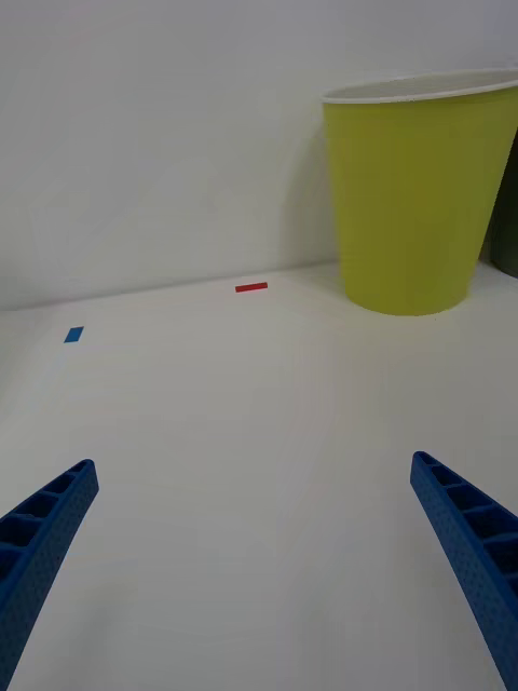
Relative to the camera, pixel column 493, row 324 sits at a depth of 47.0 cm.
The distance of pixel column 133, row 3 from pixel column 42, row 270 is about 35.4 cm.
The Euclidean distance from pixel column 99, row 600 to pixel column 493, row 324 measures 45.6 cm.
In terms of distance to the camera, between pixel column 206, row 577 and pixel column 160, row 285 the larger belongs to pixel column 160, row 285.
From the camera's viewpoint, the farther of pixel column 133, row 3 and pixel column 99, row 600 is pixel column 133, row 3.
The distance from pixel column 160, row 285 to pixel column 206, row 577 is 46.4 cm.
The distance between the lens and pixel column 251, row 162 is 55.5 cm.
The depth of pixel column 42, row 270 is 61.5 cm.
